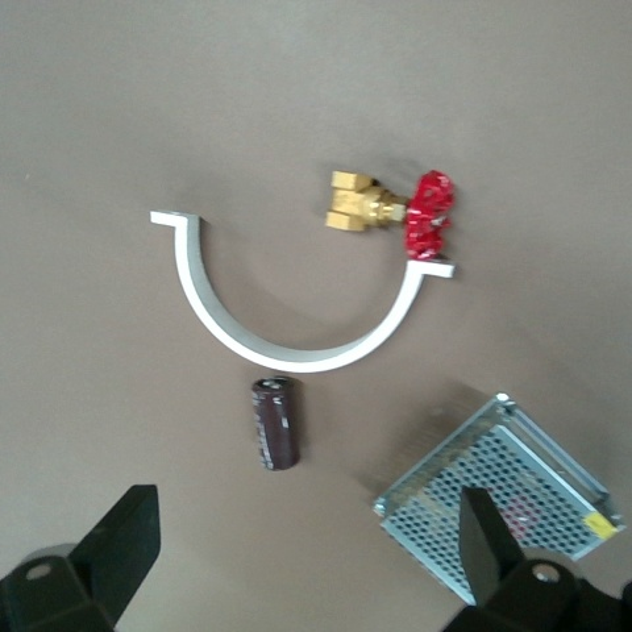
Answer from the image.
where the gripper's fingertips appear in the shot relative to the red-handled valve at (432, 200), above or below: below
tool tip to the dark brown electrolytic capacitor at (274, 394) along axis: 19.0 cm
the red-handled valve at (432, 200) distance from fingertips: 18.6 cm
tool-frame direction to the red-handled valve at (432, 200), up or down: up
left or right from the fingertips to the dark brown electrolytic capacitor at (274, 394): left
